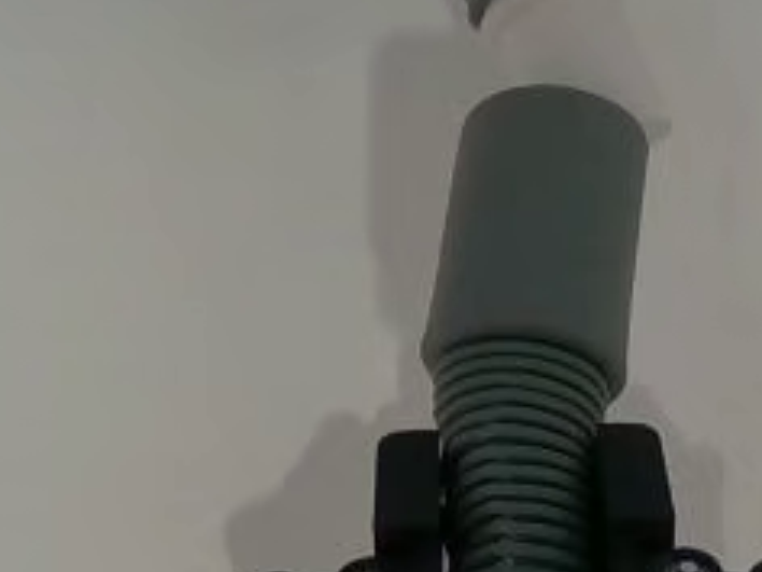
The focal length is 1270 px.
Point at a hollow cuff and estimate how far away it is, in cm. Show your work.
Pixel: (553, 221)
Edge pixels: (446, 217), (638, 247)
Span in the image = sqrt((638 - 446)^2 + (247 - 217)^2) = 194 px
Actual span: about 2.7 cm
Depth = focal length * actual span / span in the image = 1270 * 2.7 / 194 = 17.7 cm
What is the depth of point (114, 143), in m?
0.232
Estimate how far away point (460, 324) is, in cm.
17.1
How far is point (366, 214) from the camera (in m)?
0.239
